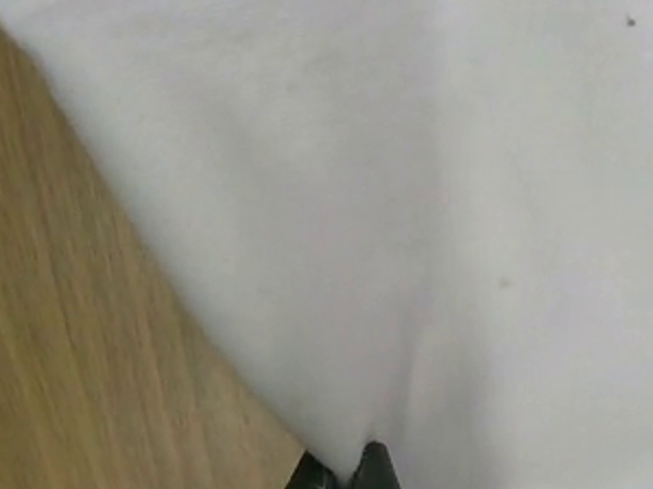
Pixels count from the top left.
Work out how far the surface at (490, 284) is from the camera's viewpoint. 17.4 centimeters
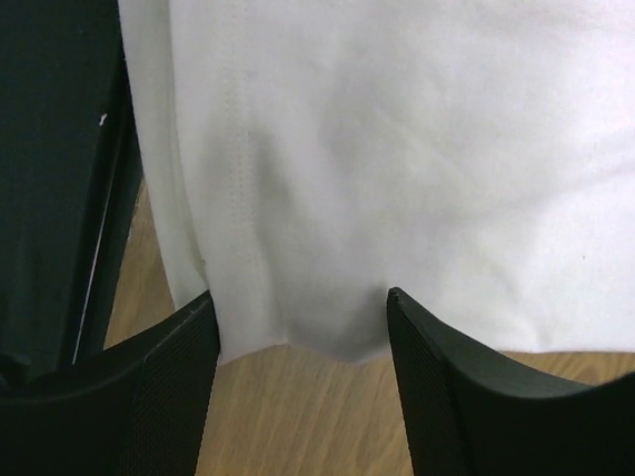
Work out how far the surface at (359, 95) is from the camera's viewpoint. 14.0 centimeters
